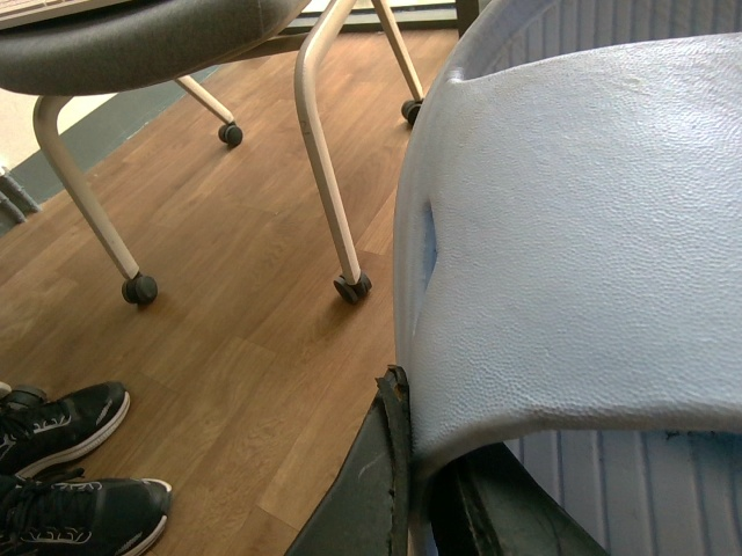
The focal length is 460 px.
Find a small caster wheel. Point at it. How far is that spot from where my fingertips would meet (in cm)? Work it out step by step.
Where the fingertips would meet: at (410, 381), depth: about 10.2 cm
Small caster wheel: at (137, 290), depth: about 81.6 cm
Ahead = object depth - fingertip depth = 81.6 - 10.2 = 71.4 cm
Right of the fingertips: about -42.1 cm
Down from the fingertips: about -1.0 cm
Total distance = sqrt(ahead^2 + right^2 + down^2) = sqrt(71.4^2 + (-42.1)^2 + (-1.0)^2) = 82.9 cm
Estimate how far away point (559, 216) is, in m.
0.067
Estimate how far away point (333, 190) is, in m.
0.585
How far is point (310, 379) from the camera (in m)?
0.655
